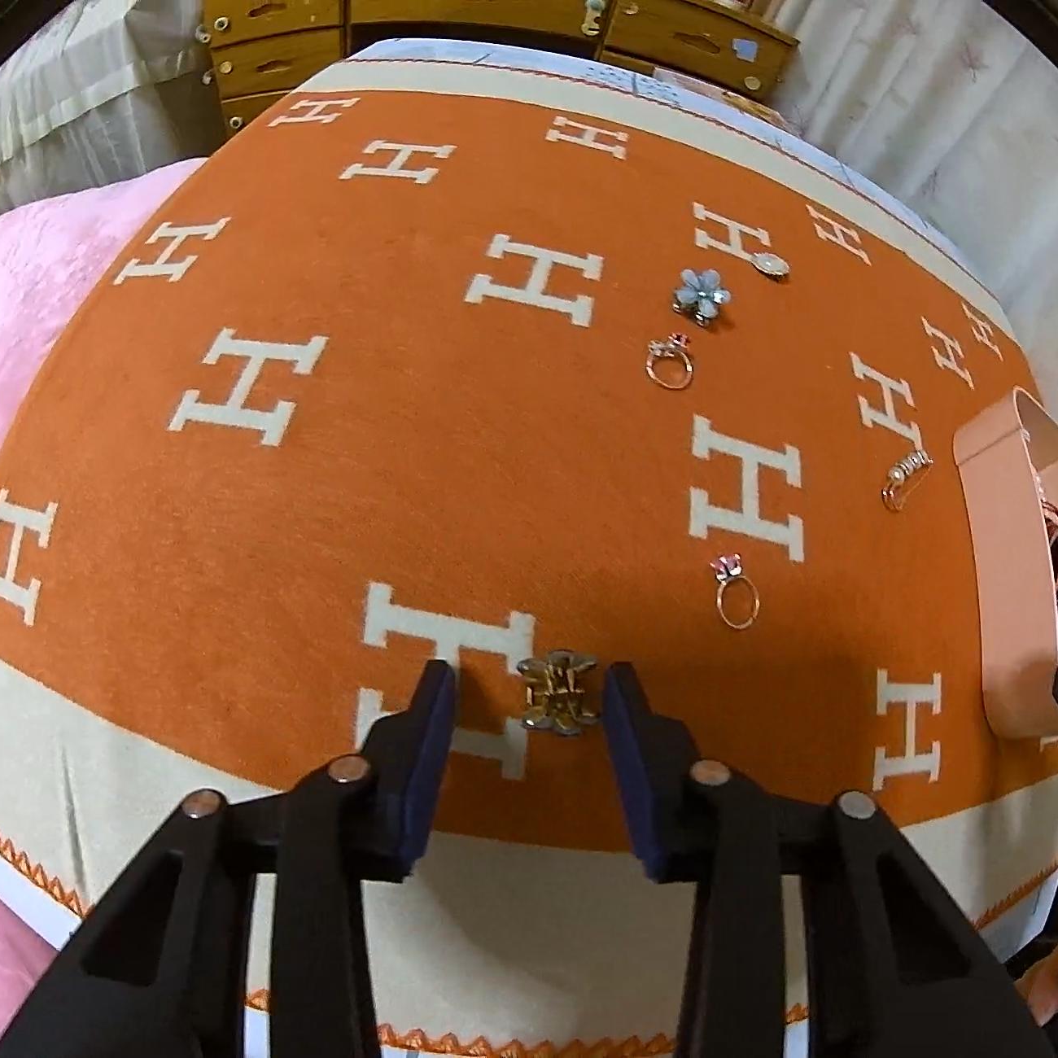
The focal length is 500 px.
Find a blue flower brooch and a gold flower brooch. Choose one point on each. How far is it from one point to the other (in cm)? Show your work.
Blue flower brooch: pixel (700, 295), depth: about 16.6 cm
Gold flower brooch: pixel (557, 692), depth: about 12.6 cm
Difference across the image: about 14.7 cm
Depth difference = 16.6 - 12.6 = 4.0 cm
Straight-line distance = sqrt(difference across the image^2 + depth difference^2) = sqrt(14.7^2 + 4.0^2) = 15.2 cm
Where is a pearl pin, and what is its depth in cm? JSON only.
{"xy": [905, 477], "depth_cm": 16.9}
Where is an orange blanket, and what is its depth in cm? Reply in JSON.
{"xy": [362, 456], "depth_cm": 14.0}
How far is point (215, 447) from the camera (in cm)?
13.5
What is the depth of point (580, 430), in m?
0.153
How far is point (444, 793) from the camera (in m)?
0.118
